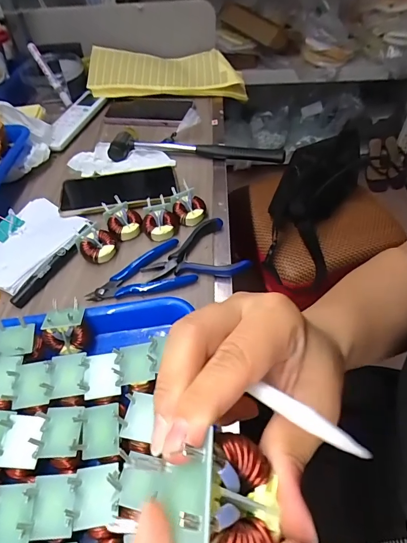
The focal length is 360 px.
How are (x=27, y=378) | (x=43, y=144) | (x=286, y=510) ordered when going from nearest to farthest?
1. (x=286, y=510)
2. (x=27, y=378)
3. (x=43, y=144)

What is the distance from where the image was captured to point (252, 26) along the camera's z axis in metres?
1.25

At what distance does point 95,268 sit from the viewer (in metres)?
0.42

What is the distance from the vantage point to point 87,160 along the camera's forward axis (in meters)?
0.55

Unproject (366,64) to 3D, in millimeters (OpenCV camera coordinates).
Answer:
(601, -765, 1303)

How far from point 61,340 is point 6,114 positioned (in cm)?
40.1

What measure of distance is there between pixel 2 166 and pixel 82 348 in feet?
1.06

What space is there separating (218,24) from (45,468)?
59.86 inches

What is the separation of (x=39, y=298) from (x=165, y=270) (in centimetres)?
14.2

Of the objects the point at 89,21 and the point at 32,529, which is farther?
the point at 89,21

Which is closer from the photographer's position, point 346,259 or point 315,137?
point 346,259

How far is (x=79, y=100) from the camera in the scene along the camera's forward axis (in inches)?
26.02

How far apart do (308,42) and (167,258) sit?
121.8 cm

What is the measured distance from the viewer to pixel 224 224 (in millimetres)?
449

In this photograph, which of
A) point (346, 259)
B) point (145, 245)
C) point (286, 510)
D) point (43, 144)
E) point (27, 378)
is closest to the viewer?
point (286, 510)

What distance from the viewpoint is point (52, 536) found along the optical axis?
23.5 centimetres

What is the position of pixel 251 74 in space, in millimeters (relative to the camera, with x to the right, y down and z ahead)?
(176, -720, 1279)

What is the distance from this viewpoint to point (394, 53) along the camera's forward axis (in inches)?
48.97

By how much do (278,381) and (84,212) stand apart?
1.276 ft

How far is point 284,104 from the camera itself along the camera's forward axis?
61.79 inches

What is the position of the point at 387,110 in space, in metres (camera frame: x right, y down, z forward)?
(0.743, -0.650, 1.432)

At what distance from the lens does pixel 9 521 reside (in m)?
0.24

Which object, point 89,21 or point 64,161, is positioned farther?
point 89,21
